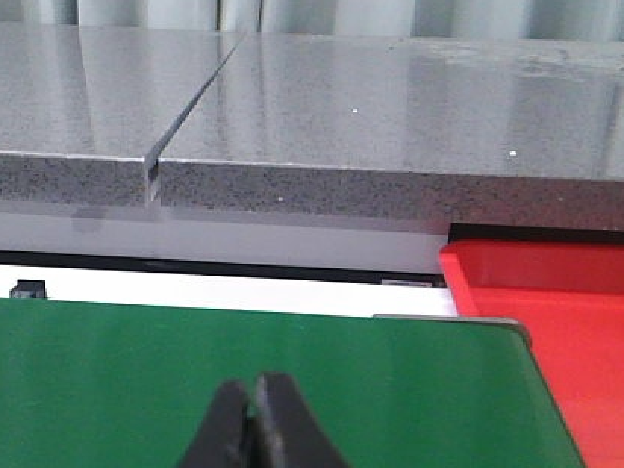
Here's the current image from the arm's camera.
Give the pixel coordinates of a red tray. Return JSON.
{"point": [615, 343]}
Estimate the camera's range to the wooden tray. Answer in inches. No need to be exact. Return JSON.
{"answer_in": null}
